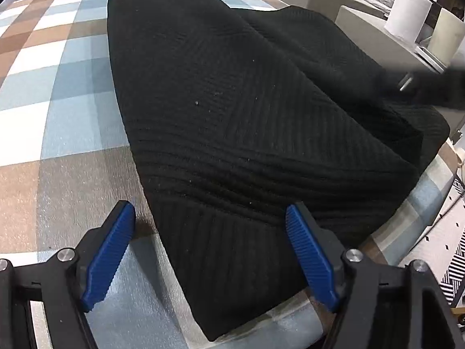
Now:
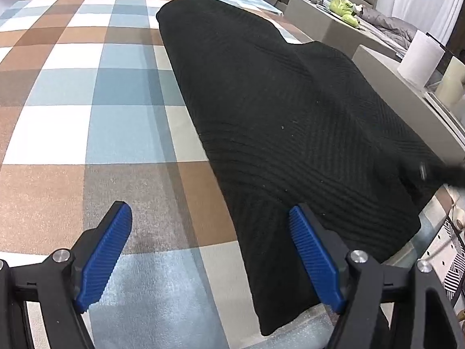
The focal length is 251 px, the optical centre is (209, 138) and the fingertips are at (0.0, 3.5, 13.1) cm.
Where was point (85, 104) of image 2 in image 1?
[44, 101]
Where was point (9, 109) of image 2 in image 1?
out of view
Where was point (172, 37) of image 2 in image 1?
[117, 23]
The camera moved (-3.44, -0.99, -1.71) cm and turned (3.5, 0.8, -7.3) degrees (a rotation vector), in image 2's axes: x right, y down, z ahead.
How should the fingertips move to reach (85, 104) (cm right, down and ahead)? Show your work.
Same point in image 1: (44, 101)
Lens distortion: too large to triangulate
Depth ≈ 20.6 cm
Right of the camera ≈ -11.2 cm
Down from the camera ≈ -3.0 cm
From the fingertips = (right, down, depth) − fingertips = (-11.2, -3.0, 20.6) − (0.0, 3.5, 13.1) = (-11.2, -6.5, 7.5) cm
Between the fingers? no
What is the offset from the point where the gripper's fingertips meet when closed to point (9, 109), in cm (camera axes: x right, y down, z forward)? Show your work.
Same point in image 1: out of view, so can't triangulate
Depth ≈ 17.5 cm
Right of the camera ≈ -18.4 cm
Down from the camera ≈ -2.7 cm
From the fingertips = (right, down, depth) − fingertips = (-18.4, -2.7, 17.5) − (0.0, 3.5, 13.1) = (-18.4, -6.2, 4.4) cm
Between the fingers? no
